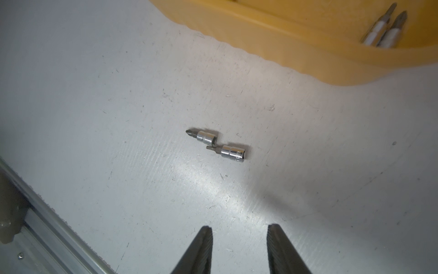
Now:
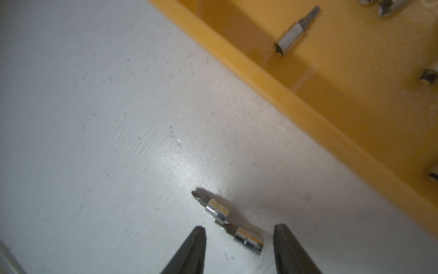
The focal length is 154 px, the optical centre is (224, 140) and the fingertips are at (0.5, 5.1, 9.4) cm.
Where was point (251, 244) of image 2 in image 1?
[235, 156]
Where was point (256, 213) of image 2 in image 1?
[236, 133]
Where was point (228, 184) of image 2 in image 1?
[211, 118]
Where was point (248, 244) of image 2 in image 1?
[233, 156]
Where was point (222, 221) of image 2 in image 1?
[211, 145]
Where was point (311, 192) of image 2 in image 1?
[273, 103]
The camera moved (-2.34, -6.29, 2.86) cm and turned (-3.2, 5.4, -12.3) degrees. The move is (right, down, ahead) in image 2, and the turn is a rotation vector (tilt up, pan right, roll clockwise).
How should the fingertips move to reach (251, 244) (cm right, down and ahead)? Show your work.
In image 1: (235, 156)
Lens distortion: small
Without the rotation = (235, 156) rotated by (3.2, -5.4, 12.3) degrees = (218, 148)
Shift in y = 148 - 244 = -96 px
Pixels from centre = 148 - 140 = 8 px
Depth = (focal length * move down - pixels from centre * move ahead) / shift = (154 * (-6.29) - 8 * 2.86) / (-96) = (-968.66 - 22.88) / (-96) = -991.54 / (-96) = 10.3 cm
Right of the camera: about 1.8 cm
Down from the camera: about 6.5 cm
Offset = (right, down, depth) - fingertips = (1.8, 6.5, 10.3) - (0.5, 5.1, 9.4) = (1.3, 1.4, 0.9) cm
Between the fingers? maybe
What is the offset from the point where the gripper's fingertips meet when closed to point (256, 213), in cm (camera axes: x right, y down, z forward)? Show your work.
In image 1: (236, 133)
Lens distortion: small
Without the rotation = (236, 133) rotated by (3.2, -5.4, 12.3) degrees = (224, 126)
Shift in y = 126 - 213 = -87 px
Pixels from centre = 126 - 140 = -14 px
Depth = (focal length * move down - pixels from centre * move ahead) / shift = (154 * (-6.29) - (-14) * 2.86) / (-87) = (-968.66 - (-40.04)) / (-87) = -928.62 / (-87) = 10.7 cm
Right of the camera: about 2.2 cm
Down from the camera: about 4.7 cm
Offset = (right, down, depth) - fingertips = (2.2, 4.7, 10.7) - (0.5, 5.1, 9.4) = (1.7, -0.4, 1.3) cm
Between the fingers? maybe
